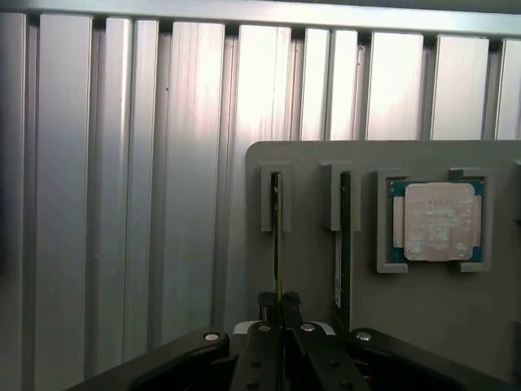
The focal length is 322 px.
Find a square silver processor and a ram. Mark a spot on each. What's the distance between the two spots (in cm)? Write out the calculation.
Square silver processor: pixel (438, 220), depth: about 17.5 cm
Ram: pixel (278, 236), depth: about 16.4 cm
Difference across the image: about 8.9 cm
Depth difference = 17.5 - 16.4 = 1.1 cm
Distance = sqrt(difference across the image^2 + depth difference^2) = sqrt(8.9^2 + 1.1^2) = 9.0 cm
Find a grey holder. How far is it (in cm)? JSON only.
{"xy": [424, 317], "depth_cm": 19.0}
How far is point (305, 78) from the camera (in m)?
0.19
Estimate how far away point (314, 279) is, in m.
0.19
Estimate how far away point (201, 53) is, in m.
0.19
